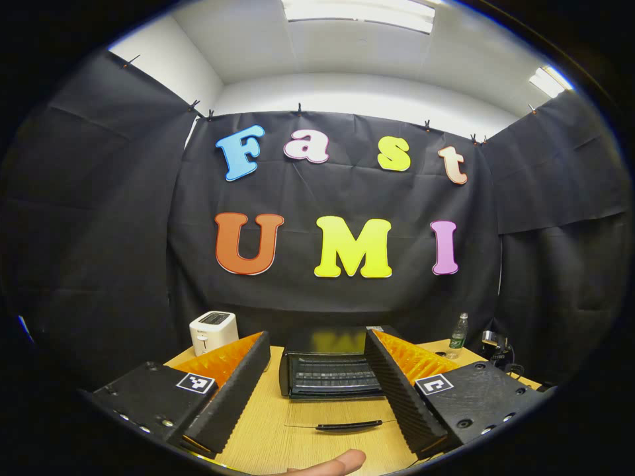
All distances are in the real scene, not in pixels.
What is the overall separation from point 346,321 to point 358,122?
1137 mm

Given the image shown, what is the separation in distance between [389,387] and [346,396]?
47.4 centimetres

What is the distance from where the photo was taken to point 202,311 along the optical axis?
0.784 metres

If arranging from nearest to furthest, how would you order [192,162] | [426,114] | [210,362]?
[210,362] → [192,162] → [426,114]

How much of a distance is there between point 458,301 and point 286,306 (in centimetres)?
79.9

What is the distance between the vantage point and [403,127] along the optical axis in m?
1.013

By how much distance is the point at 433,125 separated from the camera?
1091mm

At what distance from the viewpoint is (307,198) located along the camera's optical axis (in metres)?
0.899

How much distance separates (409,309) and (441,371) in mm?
842

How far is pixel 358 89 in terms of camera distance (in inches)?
43.88

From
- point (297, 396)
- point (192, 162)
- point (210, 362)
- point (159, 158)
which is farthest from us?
point (192, 162)

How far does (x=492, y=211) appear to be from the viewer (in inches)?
32.05

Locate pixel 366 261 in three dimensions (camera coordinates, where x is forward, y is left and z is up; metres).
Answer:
(0.843, -0.202, -0.109)

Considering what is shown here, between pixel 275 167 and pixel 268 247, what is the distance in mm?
422

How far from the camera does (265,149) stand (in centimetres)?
93.3

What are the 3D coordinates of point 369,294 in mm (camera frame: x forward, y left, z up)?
(807, -209, -259)

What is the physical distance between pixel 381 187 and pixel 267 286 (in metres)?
0.714

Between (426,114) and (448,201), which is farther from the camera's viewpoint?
(426,114)

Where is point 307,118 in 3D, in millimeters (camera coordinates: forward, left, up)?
(989, 56, 749)

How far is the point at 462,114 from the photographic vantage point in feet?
3.313

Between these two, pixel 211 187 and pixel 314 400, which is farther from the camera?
pixel 211 187

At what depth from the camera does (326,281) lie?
0.818 m

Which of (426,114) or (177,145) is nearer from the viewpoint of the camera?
(177,145)
